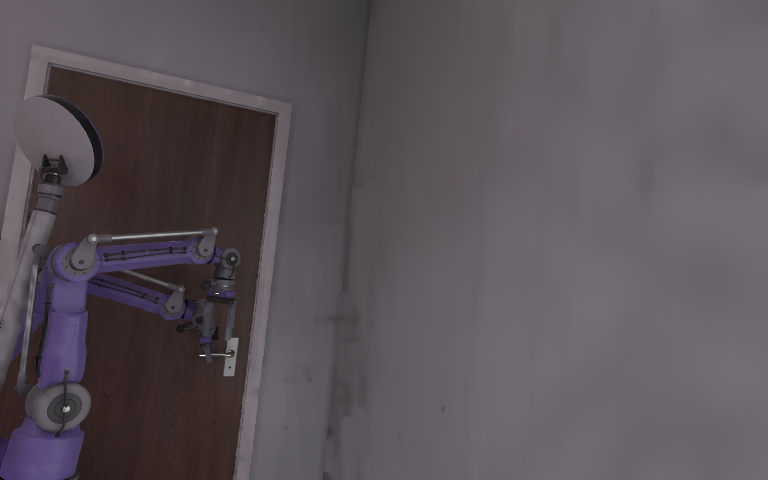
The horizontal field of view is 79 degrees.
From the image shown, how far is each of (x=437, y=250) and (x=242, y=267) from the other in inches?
36.38

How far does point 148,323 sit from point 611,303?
158.7 centimetres

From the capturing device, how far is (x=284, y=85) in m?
1.947

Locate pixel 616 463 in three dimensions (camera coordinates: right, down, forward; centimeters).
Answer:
(34.1, 32.8, 68.5)

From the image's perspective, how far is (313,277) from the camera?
77.17 inches

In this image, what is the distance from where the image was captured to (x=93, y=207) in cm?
166.9

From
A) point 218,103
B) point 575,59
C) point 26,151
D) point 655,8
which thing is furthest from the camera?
point 218,103

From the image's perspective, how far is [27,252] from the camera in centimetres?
120.0

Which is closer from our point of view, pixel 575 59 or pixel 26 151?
pixel 575 59

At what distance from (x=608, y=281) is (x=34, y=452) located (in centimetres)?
124.7

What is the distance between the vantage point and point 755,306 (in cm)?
54.3

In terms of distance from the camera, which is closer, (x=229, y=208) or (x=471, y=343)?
(x=471, y=343)

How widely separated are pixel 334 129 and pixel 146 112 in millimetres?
727

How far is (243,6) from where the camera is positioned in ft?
6.220

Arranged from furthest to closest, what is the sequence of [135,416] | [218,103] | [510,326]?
1. [218,103]
2. [135,416]
3. [510,326]

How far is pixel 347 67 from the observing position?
2056 millimetres

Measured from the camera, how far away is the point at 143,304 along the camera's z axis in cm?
146.9

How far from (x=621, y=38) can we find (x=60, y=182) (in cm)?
137.3

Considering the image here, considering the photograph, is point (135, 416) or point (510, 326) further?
point (135, 416)

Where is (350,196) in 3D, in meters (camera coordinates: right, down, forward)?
(-0.146, -0.190, 2.037)

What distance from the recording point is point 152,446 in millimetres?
1709

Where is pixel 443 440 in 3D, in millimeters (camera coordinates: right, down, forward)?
(143, 482, 1123)

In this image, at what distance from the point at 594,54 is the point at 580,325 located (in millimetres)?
473
